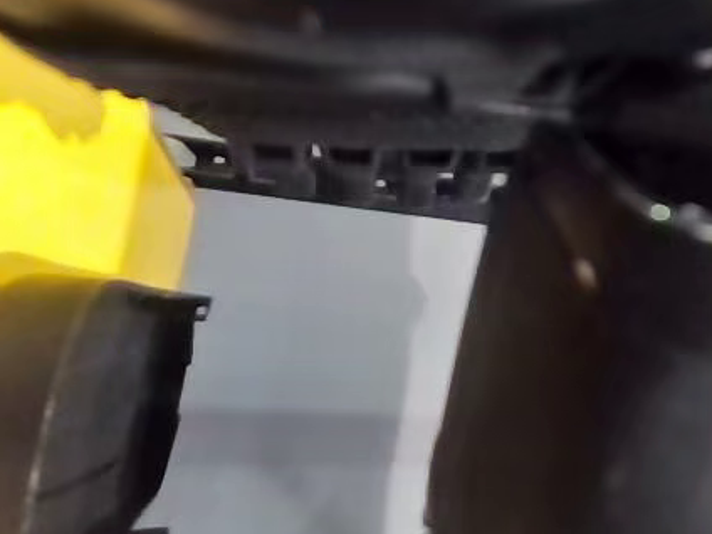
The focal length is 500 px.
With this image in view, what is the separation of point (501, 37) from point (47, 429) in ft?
0.531

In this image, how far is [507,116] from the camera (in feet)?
0.191

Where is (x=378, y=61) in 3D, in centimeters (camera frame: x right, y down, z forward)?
(0.2, -2.1, 5.1)

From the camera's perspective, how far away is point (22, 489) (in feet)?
0.476

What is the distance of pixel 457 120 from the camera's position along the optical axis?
0.061 metres

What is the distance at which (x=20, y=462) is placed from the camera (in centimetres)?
14.7

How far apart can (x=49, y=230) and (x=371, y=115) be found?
21.3 cm

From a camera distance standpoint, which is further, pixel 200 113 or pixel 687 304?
pixel 200 113

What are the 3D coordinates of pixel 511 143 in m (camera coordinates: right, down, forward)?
(0.020, -0.016, 0.064)

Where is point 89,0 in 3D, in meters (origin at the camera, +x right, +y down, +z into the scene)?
(-0.026, -0.026, 0.049)

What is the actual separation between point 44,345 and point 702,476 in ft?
0.572

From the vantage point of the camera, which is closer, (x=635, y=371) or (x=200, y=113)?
(x=635, y=371)

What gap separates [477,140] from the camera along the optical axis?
0.066 meters

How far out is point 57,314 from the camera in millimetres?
173

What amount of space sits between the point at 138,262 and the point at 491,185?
1.067 ft

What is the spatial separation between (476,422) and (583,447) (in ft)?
0.045

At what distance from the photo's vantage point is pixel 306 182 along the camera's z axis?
0.093m

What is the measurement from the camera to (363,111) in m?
0.061

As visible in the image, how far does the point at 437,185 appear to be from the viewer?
0.088 m

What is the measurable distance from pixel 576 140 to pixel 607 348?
0.023 m
